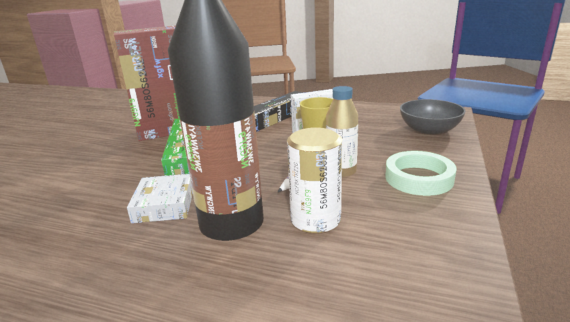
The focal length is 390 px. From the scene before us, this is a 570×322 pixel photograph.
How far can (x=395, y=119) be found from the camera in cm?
85.2

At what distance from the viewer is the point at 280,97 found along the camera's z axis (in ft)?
2.97

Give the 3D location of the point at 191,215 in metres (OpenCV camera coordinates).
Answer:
(-0.131, 0.077, 0.552)

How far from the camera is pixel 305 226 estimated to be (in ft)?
1.62

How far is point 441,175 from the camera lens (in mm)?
571

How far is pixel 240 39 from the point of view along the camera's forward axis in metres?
0.42

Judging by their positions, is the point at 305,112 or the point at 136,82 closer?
the point at 305,112

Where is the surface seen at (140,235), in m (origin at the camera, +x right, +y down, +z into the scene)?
(-0.190, 0.098, 0.516)

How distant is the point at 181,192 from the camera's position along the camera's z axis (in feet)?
1.83

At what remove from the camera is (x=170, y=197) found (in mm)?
547

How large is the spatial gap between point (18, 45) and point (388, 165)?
1.91 metres

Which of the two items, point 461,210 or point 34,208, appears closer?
point 461,210

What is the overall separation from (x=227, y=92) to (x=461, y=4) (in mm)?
1798

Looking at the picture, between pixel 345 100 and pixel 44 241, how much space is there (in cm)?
45.7

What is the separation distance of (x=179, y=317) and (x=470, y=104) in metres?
1.56

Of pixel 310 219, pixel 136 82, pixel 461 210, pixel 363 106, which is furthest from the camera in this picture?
pixel 363 106

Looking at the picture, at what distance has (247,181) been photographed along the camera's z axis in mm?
474
